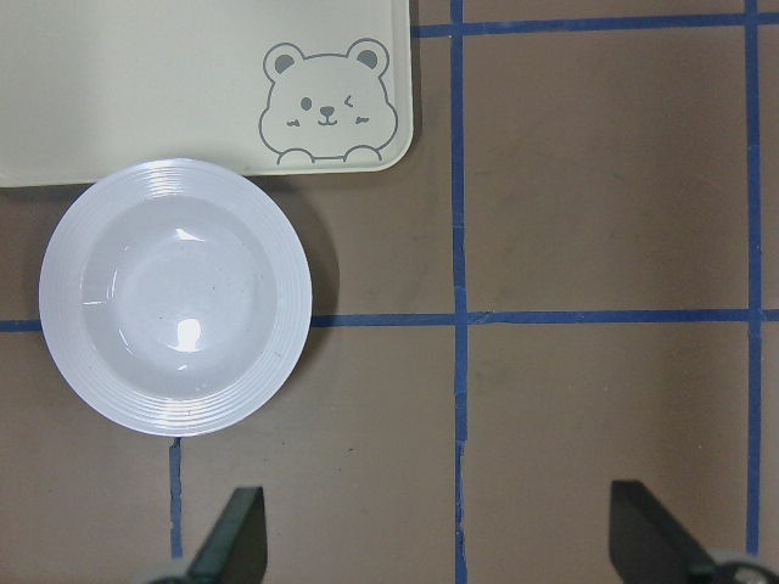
For the fingertips to be even with the white round plate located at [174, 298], the arm must advance 32 cm.
The horizontal and vertical correction to target the white round plate is 20 cm left and 2 cm up.
